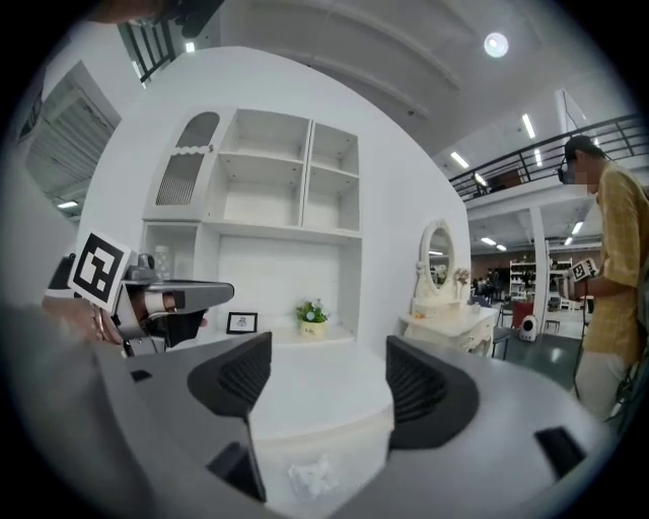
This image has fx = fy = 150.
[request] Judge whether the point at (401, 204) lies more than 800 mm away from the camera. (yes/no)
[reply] yes
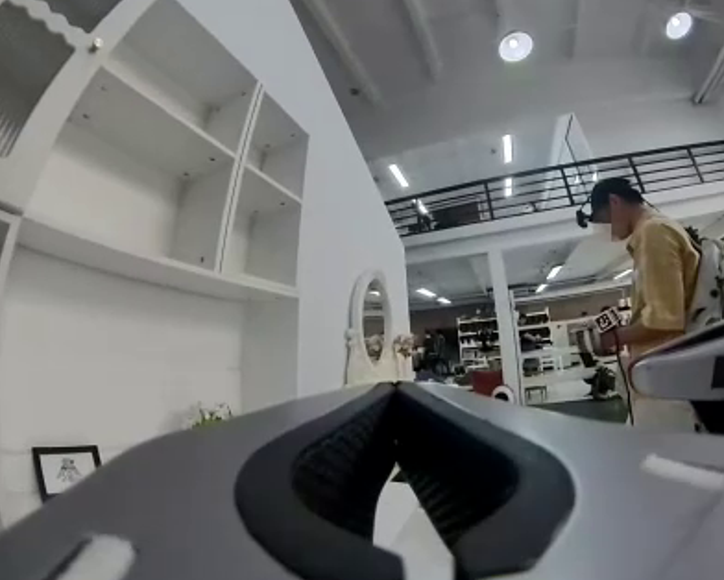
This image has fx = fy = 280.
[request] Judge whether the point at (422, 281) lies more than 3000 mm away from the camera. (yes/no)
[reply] yes
